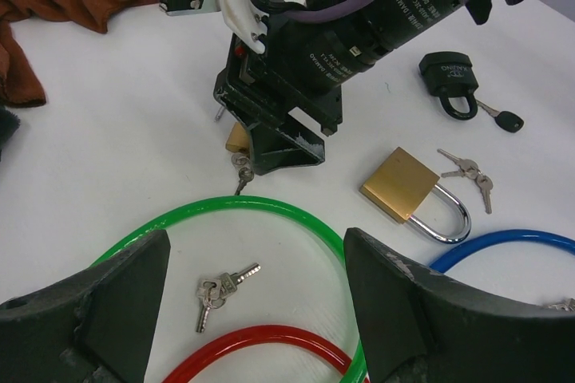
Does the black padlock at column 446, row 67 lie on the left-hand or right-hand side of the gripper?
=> Right.
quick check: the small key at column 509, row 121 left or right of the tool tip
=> Right.
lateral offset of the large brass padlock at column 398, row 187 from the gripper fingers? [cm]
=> Right by 12.9 cm.
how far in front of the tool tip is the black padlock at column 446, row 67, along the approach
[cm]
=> 28.0 cm.
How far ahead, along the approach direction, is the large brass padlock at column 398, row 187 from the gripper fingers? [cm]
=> 12.4 cm.
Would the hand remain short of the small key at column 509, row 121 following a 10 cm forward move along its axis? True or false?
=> True.
